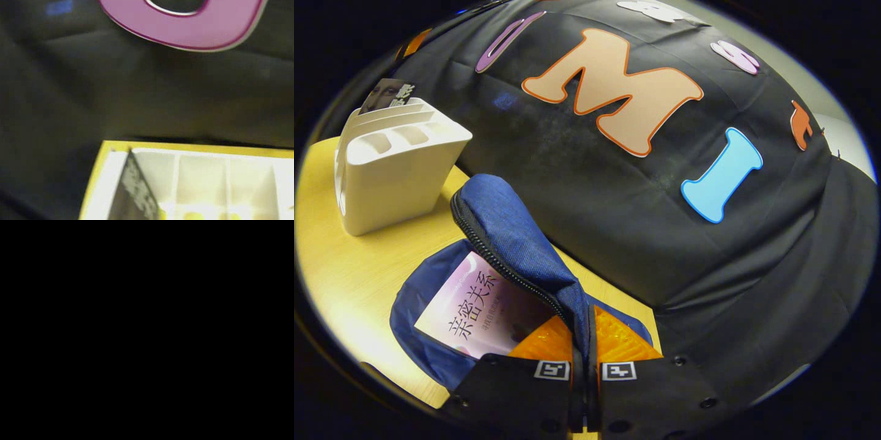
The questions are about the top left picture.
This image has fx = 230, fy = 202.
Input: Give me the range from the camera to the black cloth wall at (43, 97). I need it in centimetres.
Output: The camera is 45.9 centimetres from the black cloth wall at (43, 97).
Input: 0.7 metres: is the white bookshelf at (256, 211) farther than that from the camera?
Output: nope
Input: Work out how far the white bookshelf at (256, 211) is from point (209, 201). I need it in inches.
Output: Roughly 4.1 inches.
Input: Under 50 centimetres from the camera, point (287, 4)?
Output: yep
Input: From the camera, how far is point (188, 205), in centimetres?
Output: 44.1 centimetres or so.
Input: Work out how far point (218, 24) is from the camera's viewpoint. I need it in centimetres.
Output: 32.1 centimetres.
